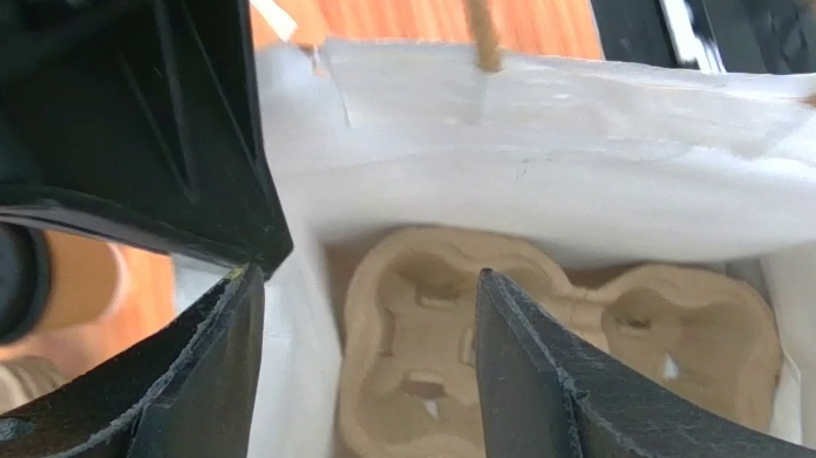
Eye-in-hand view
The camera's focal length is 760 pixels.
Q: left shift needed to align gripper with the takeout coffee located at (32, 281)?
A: yes
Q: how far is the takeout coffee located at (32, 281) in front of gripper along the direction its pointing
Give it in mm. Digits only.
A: 174
